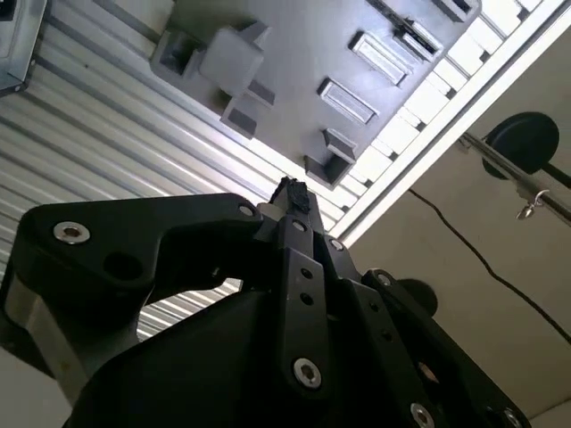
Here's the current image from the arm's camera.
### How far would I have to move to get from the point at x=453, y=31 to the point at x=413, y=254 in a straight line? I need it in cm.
123

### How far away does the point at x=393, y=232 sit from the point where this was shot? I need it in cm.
136

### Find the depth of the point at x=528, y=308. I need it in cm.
162

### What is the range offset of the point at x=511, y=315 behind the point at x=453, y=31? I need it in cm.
134

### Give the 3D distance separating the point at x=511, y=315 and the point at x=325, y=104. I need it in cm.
176

